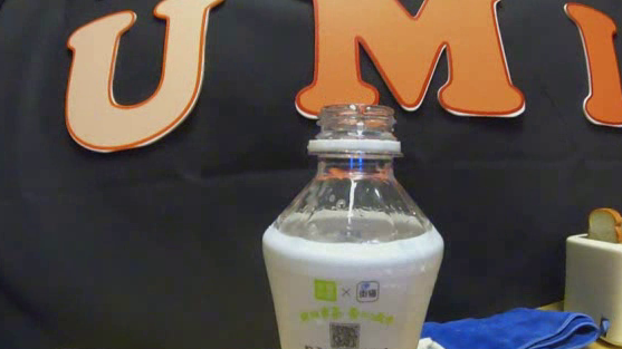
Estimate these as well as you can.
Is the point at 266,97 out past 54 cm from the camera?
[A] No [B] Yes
[A] No
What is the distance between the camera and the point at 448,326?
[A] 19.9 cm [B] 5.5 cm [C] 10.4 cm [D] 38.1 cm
[D] 38.1 cm
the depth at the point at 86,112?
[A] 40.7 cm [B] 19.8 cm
[A] 40.7 cm
